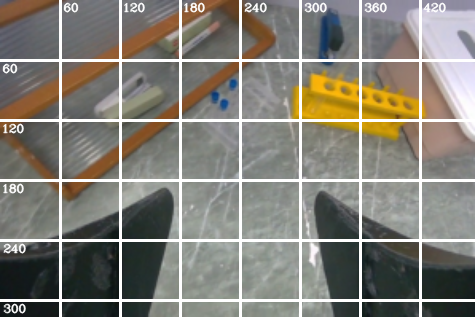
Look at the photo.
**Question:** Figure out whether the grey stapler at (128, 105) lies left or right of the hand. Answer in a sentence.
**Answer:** Horizontally, the grey stapler at (128, 105) is offset from the gripper to the left.

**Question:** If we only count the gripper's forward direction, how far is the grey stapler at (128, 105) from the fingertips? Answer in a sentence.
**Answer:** The along-axis distance from the fingertips to the grey stapler at (128, 105) works out to 27.2 centimeters.

